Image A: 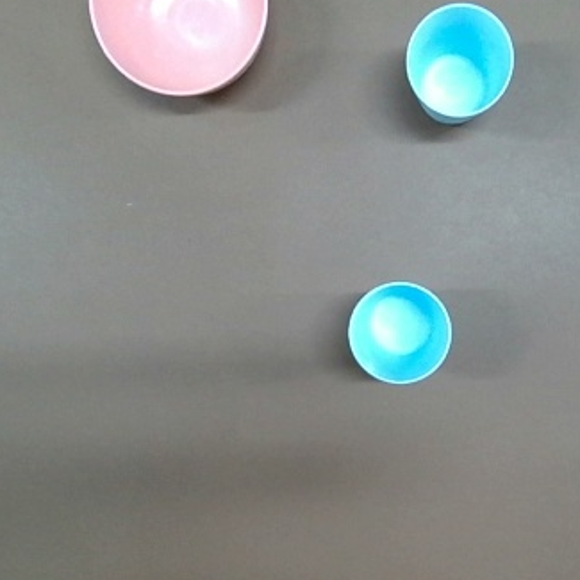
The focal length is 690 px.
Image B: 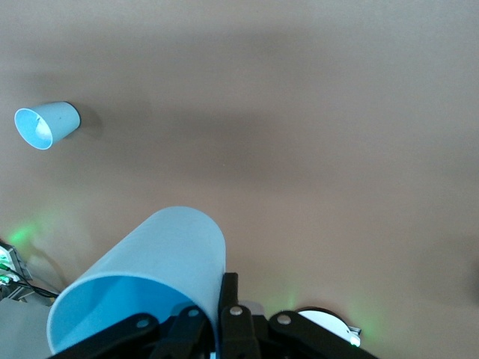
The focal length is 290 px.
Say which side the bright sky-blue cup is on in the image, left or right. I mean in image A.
right
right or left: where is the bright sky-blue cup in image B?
left
